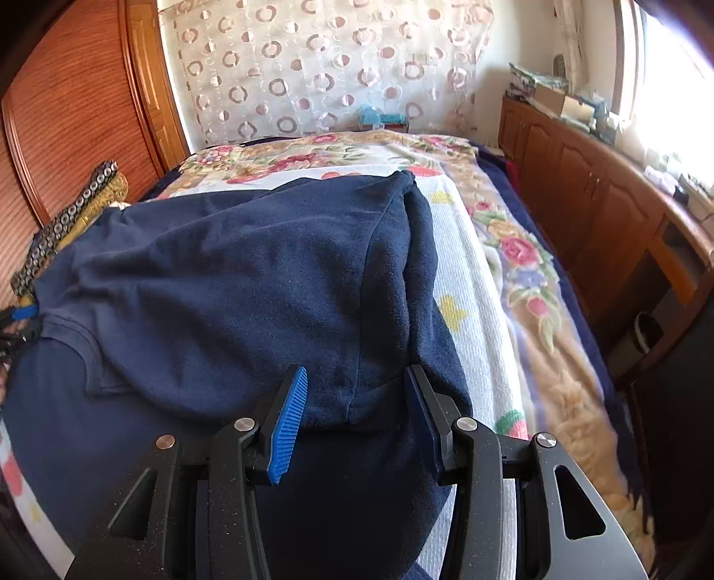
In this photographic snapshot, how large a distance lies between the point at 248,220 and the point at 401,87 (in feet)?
5.892

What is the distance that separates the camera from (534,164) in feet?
3.611

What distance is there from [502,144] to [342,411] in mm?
2002

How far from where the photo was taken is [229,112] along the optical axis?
1470mm

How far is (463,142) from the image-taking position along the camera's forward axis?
102.6 centimetres

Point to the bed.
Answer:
(491, 277)

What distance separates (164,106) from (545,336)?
7.875ft

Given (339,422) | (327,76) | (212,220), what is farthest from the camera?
(327,76)

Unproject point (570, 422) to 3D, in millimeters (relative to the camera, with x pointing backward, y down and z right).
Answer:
(-313, 190, 348)

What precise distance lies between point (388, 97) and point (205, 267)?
6.005ft

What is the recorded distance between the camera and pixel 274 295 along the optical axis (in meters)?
0.130

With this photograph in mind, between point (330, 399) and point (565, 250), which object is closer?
point (330, 399)

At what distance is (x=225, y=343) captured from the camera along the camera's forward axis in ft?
0.411

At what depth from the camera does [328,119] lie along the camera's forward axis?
154.9 cm

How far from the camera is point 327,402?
11.0cm

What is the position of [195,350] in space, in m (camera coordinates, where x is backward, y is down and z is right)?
(-0.127, 0.024, -0.084)

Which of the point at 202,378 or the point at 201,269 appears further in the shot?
the point at 201,269

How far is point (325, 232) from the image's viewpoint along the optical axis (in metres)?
0.144
